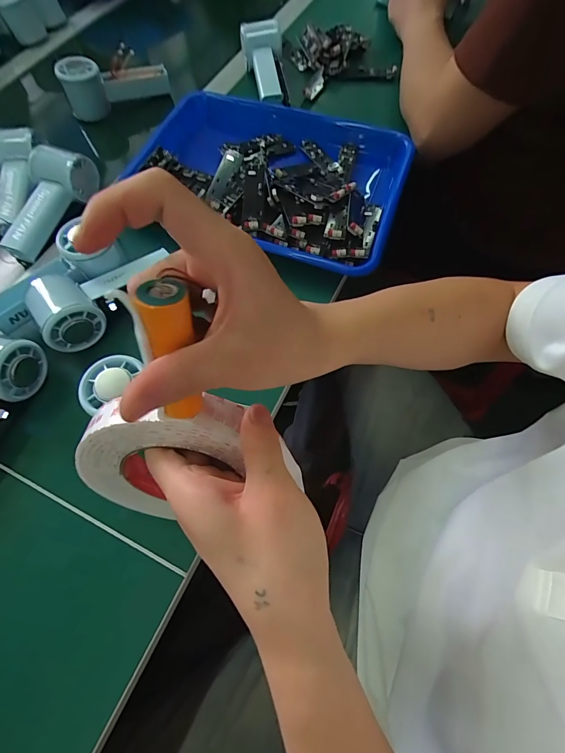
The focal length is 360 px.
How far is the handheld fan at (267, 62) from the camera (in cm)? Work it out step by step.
Edge pixels: (259, 20), (268, 101)
Physical span: about 12.5 cm
Span in pixels = sqrt((268 - 259)^2 + (101 - 20)^2) = 81 px
Distance from the camera = focal length * physical span / span in pixels = 360 * 12.5 / 81 = 55.6 cm
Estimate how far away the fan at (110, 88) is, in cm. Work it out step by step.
Edge pixels: (62, 89), (170, 89)
Physical span: about 16.4 cm
Span in pixels = 170 - 62 = 108 px
Distance from the camera = focal length * physical span / span in pixels = 360 * 16.4 / 108 = 54.7 cm
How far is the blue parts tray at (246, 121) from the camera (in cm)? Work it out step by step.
Edge pixels: (149, 137), (395, 212)
Physical span: about 34.0 cm
Span in pixels = sqrt((395 - 149)^2 + (212 - 137)^2) = 257 px
Distance from the camera = focal length * physical span / span in pixels = 360 * 34.0 / 257 = 47.6 cm
